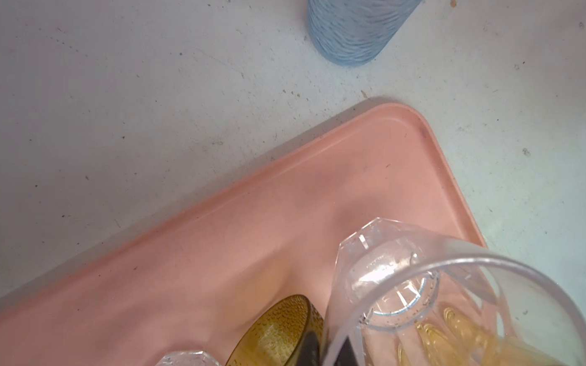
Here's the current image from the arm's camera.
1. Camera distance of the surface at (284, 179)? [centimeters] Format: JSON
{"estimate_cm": 21.7}
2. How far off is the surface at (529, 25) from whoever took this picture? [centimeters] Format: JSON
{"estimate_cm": 22.9}
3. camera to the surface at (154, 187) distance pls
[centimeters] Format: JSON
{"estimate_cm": 21.8}
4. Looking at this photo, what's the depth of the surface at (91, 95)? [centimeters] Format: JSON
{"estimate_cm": 22.0}
